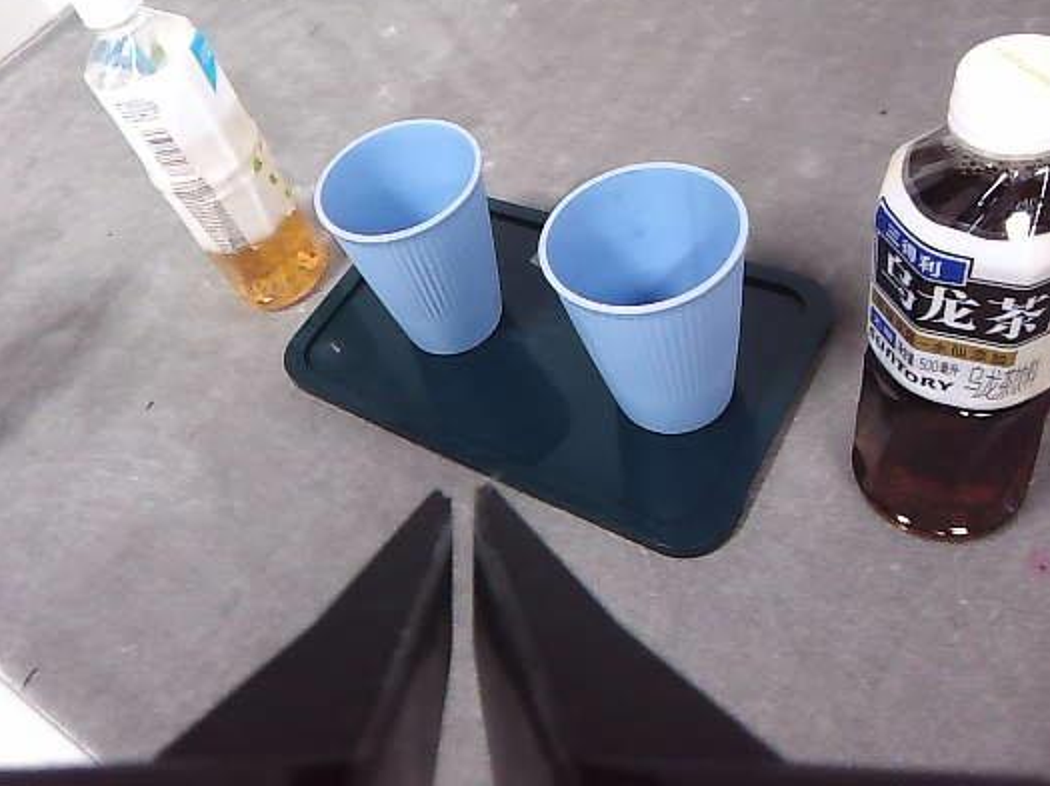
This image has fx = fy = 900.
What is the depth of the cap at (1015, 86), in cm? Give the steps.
Actual size ≈ 3.3 cm
Edges: (1015, 35), (1015, 157)
Size in pixels = 157 - 35 = 122 px
Distance from the camera = focal length × actual size / size in pixels = 900 × 3.3 / 122 = 24.3 cm
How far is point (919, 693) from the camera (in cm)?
33.3
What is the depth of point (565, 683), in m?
0.076
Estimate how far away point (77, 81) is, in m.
0.805
